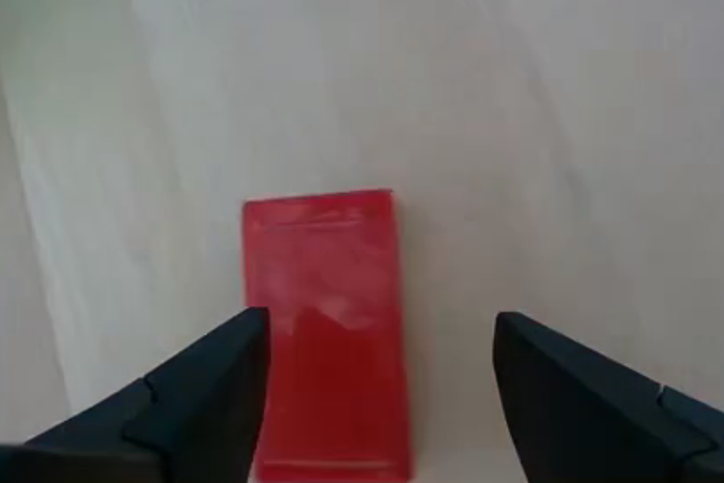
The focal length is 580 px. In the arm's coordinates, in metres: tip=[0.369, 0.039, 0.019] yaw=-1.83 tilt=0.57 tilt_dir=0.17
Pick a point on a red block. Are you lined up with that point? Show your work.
Red block: at (323, 253)
Spot straight below the gripper: (388, 334)
Error right in the picture ≈ -0.013 m
Error up in the picture ≈ 0.016 m
Picture right, in the arm's axes = (cos(yaw), sin(yaw)) = (cos(-1.83), sin(-1.83)) = (-0.256, -0.967)
Picture up, in the arm's axes = (-sin(yaw), cos(yaw)) = (0.967, -0.256)
Move = error right · picture right + error up · picture up = -0.013 · (-0.256, -0.967) + 0.016 · (0.967, -0.256) = (0.019, 0.008) m
Target = tip + move = (0.369, 0.039) + (0.019, 0.008) = (0.388, 0.047) m
Distance to move = √(0.019² + 0.008²) = 0.021 m
Lined up (within 0.02 m)? 0.021 ≥ 0.02, so no
